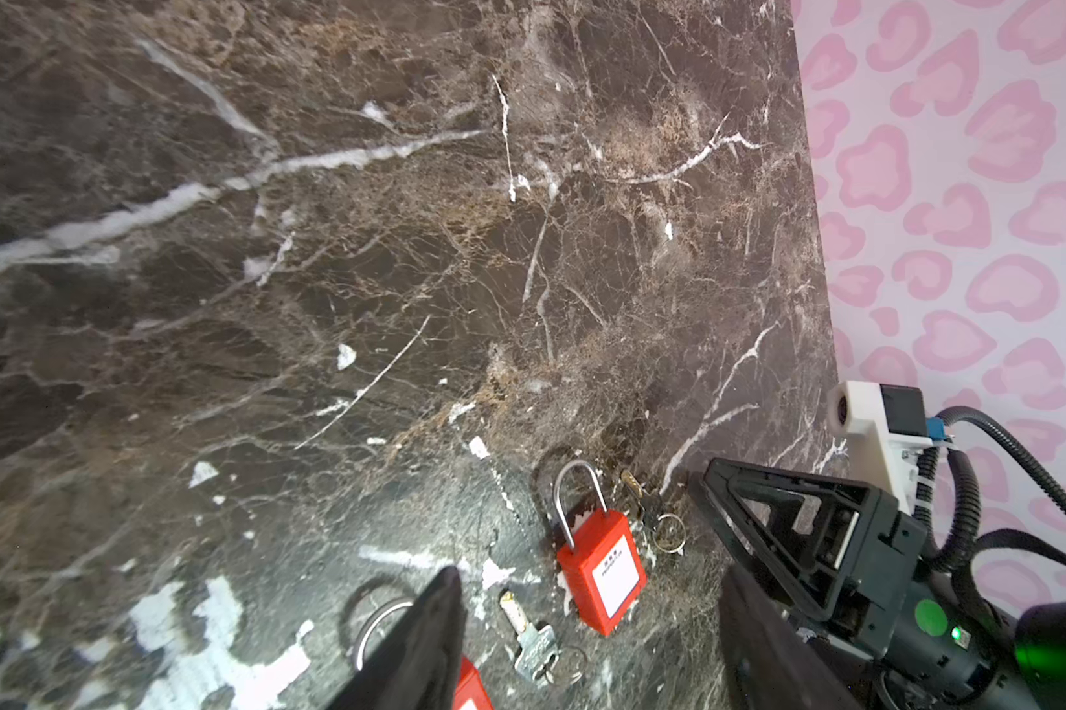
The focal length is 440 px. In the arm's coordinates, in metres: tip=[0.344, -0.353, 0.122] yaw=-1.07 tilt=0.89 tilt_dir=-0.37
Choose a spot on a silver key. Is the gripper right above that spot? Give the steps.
Silver key: at (537, 640)
Where the gripper would land: (389, 492)
Gap right in the image ≈ 0.074 m
Gap up in the image ≈ -0.083 m
Image right, in the arm's axes = (cos(yaw), sin(yaw)) = (cos(-1.07), sin(-1.07)) = (0.480, -0.877)
Image up, in the arm's axes = (-sin(yaw), cos(yaw)) = (0.877, 0.480)
Move = gap right · image right + gap up · image up = 0.074 · (0.480, -0.877) + (-0.083) · (0.877, 0.480) = (-0.037, -0.105) m
New position = tip + move = (0.344, -0.353) + (-0.037, -0.105) = (0.307, -0.458) m
Length of the move = √((-0.037)² + (-0.105)²) = 0.111 m
Lined up (within 0.02 m)? 0.111 ≥ 0.02, so no
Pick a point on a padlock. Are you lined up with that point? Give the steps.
Padlock: at (598, 556)
Where the gripper would land: (389, 492)
Gap right in the image ≈ 0.097 m
Gap up in the image ≈ -0.045 m
Image right, in the arm's axes = (cos(yaw), sin(yaw)) = (cos(-1.07), sin(-1.07)) = (0.480, -0.877)
Image up, in the arm's axes = (-sin(yaw), cos(yaw)) = (0.877, 0.480)
Move = gap right · image right + gap up · image up = 0.097 · (0.480, -0.877) + (-0.045) · (0.877, 0.480) = (0.007, -0.107) m
New position = tip + move = (0.344, -0.353) + (0.007, -0.107) = (0.351, -0.460) m
Length of the move = √(0.007² + (-0.107)²) = 0.107 m
Lined up (within 0.02 m)? 0.107 ≥ 0.02, so no
